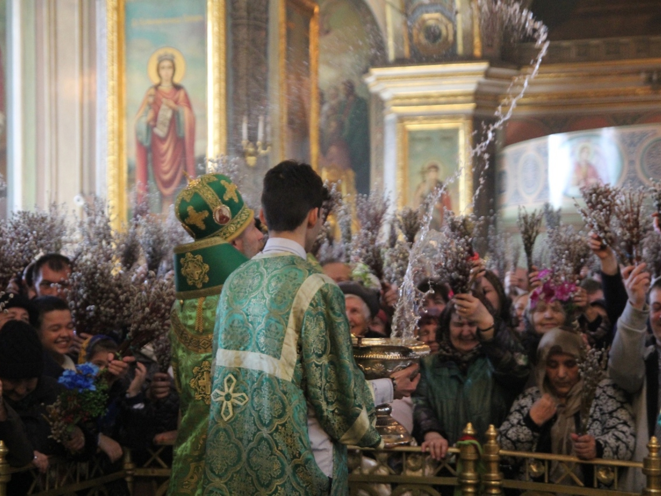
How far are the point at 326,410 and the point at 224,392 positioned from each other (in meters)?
0.32

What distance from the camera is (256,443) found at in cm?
273

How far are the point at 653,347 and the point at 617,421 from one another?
0.40m

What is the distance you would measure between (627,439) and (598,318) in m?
1.69

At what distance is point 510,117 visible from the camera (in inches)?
396

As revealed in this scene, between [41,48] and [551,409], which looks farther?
[41,48]

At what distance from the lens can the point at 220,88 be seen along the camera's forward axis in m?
10.2

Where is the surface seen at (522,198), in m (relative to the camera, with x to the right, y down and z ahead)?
(1.98, -0.51, 9.82)

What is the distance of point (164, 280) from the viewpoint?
494 cm

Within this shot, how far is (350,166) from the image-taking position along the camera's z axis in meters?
10.2

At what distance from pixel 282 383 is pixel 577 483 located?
71.7 inches

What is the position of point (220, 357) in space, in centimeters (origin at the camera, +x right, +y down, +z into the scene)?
(-33, 33, 286)

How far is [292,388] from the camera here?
273 cm

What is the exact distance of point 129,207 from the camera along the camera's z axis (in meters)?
10.3

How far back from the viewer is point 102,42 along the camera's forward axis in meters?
10.6

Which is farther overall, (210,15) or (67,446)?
(210,15)

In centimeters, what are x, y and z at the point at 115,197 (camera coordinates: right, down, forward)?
(-235, -56, 1034)

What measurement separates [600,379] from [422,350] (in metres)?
1.42

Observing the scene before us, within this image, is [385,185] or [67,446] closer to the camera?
[67,446]

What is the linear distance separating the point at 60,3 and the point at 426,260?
18.1 ft

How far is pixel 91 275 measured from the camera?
17.5 feet
